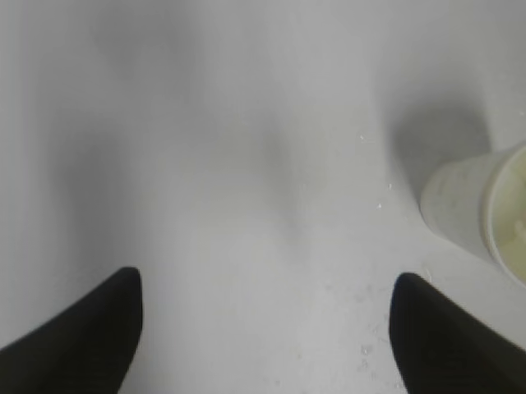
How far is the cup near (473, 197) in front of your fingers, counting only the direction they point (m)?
0.08 m
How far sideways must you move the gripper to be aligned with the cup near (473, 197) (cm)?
right 10 cm
